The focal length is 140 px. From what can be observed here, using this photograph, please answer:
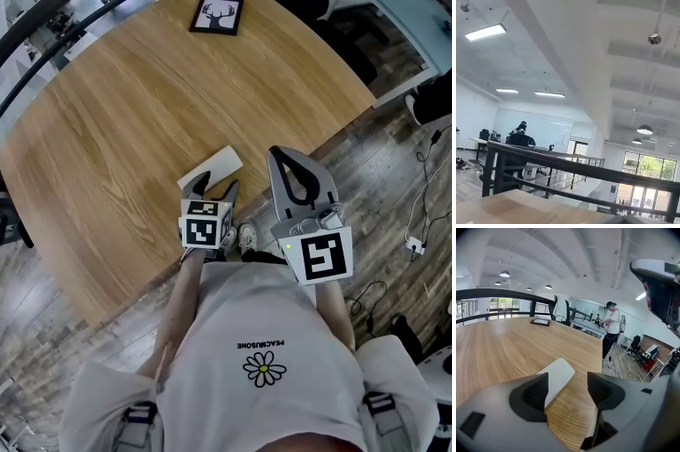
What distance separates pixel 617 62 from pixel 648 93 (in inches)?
60.67

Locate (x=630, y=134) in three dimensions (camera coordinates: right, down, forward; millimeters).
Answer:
(2872, 1013, 6145)

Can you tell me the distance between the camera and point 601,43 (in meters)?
3.24

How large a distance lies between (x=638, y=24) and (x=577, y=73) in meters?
1.58

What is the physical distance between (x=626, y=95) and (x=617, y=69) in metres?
1.46

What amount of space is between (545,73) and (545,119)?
1896 millimetres

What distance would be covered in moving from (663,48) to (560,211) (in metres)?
3.52

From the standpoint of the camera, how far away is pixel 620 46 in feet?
10.86

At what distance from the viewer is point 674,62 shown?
2.79 m

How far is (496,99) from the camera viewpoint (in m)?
7.78

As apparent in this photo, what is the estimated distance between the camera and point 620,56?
132.83 inches

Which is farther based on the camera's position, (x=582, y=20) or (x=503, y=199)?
(x=582, y=20)

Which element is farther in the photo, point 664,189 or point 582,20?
point 582,20

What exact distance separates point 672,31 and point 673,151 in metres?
5.31

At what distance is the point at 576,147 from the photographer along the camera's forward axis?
19.549 ft

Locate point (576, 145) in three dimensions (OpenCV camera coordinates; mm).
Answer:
(336, 1386, 5993)

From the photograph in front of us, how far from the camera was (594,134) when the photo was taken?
5779 millimetres

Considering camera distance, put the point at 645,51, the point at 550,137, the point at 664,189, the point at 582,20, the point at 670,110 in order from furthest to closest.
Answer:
the point at 550,137 → the point at 670,110 → the point at 645,51 → the point at 582,20 → the point at 664,189

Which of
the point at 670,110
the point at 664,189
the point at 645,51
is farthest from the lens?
the point at 670,110

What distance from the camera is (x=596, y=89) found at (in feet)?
12.27

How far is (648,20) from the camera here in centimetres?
226.3

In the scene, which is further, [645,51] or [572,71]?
[645,51]

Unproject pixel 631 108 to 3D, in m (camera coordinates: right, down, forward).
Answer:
(2.587, -0.223, 5.592)
